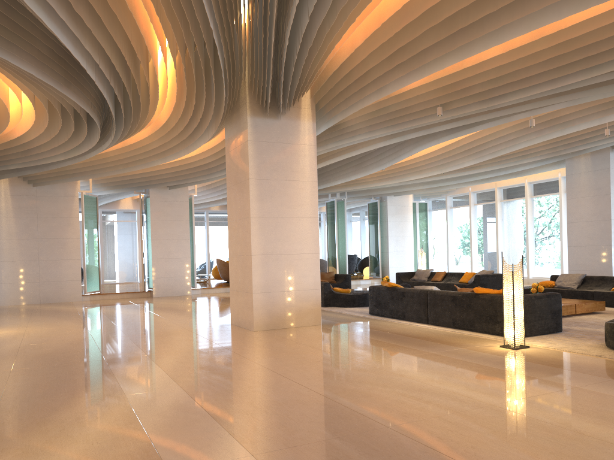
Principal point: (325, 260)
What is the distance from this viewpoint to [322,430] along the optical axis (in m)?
3.70

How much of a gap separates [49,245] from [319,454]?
1540 cm

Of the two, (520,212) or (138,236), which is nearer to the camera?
(520,212)

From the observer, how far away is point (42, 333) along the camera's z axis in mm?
9163

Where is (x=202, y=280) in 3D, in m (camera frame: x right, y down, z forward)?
(-5.65, 0.92, 24.42)

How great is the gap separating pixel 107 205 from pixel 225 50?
744 inches

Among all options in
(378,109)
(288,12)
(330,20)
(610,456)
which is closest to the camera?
(610,456)

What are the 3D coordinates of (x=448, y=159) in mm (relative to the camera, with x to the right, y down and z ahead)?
(3362, -2769, 14557)

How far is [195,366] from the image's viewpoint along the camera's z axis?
6036 millimetres

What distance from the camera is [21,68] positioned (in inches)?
244

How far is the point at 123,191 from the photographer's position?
17.7 m

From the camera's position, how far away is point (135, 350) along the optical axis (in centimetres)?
719

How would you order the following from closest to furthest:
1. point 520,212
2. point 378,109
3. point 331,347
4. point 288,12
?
point 288,12
point 331,347
point 378,109
point 520,212

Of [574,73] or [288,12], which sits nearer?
[288,12]

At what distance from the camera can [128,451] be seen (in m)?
3.41

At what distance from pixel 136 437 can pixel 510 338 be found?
182 inches

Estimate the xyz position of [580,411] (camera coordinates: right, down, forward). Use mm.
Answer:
(1901, 1125, 3970)

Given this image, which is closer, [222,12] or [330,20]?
[222,12]

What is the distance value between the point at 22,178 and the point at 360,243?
55.2 feet

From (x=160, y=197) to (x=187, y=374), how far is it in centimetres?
1276

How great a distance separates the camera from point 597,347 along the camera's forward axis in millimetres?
6369

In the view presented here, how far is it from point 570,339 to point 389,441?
14.9 feet

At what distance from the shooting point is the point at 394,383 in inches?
196
